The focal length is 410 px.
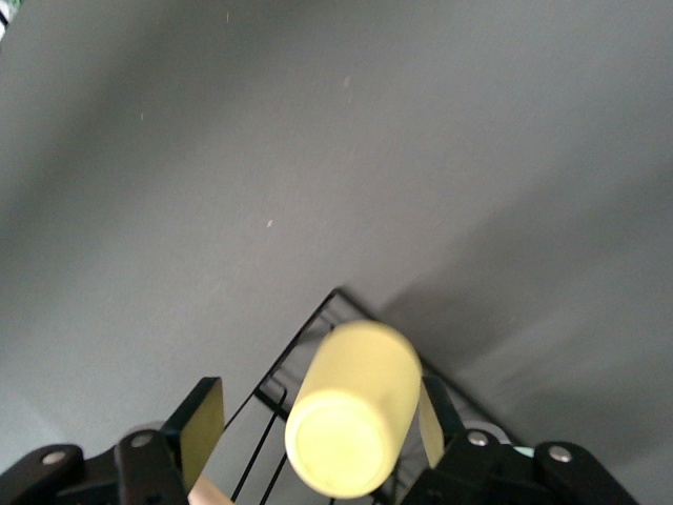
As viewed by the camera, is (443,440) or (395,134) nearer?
(443,440)

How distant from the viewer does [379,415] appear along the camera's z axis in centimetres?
19.1

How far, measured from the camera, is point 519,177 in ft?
0.975

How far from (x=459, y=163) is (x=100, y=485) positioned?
282 mm

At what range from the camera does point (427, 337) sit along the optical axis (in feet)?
1.100

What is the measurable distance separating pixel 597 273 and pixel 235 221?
289 millimetres

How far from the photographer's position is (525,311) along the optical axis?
1.032 ft

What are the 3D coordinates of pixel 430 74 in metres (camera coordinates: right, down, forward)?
(0.067, -0.132, 0.297)

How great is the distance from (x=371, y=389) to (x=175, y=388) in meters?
0.274

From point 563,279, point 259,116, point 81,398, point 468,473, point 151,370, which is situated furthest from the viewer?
point 81,398

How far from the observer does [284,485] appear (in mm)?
393

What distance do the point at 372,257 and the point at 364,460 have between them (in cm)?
17.0

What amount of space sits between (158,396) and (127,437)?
1.091ft

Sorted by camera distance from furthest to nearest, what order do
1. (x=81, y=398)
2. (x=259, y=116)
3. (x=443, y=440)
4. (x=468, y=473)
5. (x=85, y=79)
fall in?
(x=81, y=398)
(x=85, y=79)
(x=259, y=116)
(x=443, y=440)
(x=468, y=473)

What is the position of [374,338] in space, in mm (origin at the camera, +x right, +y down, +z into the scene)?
(22, 51, 248)

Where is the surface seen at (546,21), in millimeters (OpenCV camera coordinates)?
(141, -159, 275)

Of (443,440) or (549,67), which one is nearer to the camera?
(443,440)

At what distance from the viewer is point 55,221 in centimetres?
39.2

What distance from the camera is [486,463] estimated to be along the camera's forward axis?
0.324 ft

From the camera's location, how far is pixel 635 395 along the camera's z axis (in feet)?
1.012

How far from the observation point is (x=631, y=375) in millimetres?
307

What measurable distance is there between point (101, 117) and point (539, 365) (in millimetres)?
429

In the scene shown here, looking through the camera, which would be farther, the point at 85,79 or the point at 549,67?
the point at 85,79
